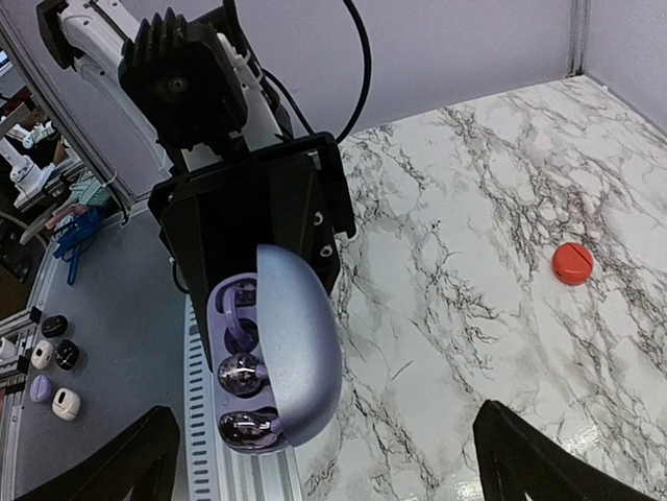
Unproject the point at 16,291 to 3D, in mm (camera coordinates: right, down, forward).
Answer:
(-2154, 304, 1852)

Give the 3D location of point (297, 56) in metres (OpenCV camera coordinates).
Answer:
(-0.046, -0.319, 0.543)

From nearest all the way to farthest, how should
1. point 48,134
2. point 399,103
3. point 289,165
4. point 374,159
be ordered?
1. point 289,165
2. point 374,159
3. point 399,103
4. point 48,134

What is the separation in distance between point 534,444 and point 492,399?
10.46 inches

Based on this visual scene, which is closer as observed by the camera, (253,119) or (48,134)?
(253,119)

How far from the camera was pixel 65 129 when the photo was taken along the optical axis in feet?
1.682

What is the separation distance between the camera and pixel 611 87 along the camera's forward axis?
1.729 ft

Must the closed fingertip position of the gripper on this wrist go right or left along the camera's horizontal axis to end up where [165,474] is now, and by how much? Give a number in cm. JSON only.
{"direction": "left", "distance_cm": 4.6}

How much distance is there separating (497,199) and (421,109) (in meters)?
0.314

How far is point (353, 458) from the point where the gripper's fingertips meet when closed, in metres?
0.245

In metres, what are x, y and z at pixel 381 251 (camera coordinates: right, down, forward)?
(0.069, 0.004, 0.431)

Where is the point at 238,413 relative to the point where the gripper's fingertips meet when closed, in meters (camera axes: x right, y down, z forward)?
(-0.027, -0.002, 0.005)

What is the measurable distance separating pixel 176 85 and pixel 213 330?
0.283ft

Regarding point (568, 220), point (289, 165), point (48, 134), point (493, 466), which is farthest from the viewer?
point (48, 134)

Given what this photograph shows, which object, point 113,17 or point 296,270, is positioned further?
point 113,17

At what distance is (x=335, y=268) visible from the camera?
0.178 m

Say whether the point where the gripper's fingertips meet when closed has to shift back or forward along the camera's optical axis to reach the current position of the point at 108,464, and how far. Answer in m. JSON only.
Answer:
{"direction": "back", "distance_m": 0.034}

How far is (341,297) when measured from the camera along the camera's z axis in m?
0.407

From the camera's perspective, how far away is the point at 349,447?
0.300 meters

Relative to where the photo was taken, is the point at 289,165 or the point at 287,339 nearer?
the point at 287,339

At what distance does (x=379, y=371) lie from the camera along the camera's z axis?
13.41 inches

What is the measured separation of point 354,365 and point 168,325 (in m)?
0.262

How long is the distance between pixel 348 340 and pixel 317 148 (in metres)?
0.249

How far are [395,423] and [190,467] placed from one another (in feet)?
0.736

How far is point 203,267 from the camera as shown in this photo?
137 millimetres

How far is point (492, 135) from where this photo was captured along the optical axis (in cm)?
50.9

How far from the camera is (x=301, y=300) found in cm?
9.8
